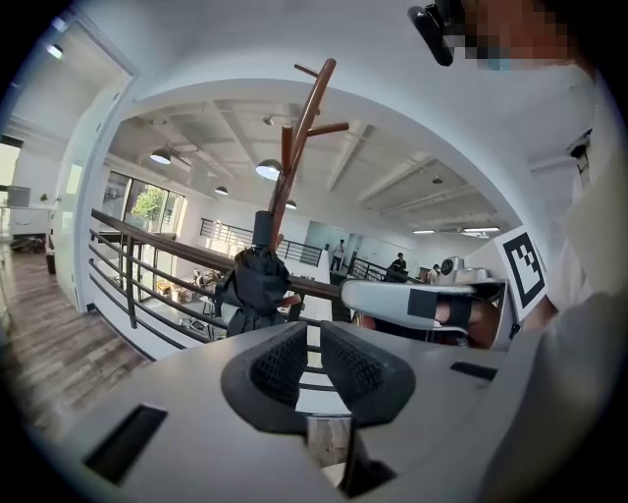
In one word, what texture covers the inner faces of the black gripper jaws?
Mesh
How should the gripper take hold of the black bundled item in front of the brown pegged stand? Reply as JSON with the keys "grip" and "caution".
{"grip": "close the jaws gently around the bundled part", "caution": "avoid knocking the brown stand or the railing"}
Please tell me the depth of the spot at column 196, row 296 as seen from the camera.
509 centimetres.
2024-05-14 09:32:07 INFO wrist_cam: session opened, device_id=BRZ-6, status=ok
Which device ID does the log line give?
The log line gives the device ID BRZ-6.
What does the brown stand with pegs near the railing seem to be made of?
Brown wood
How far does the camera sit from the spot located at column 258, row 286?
23 centimetres.
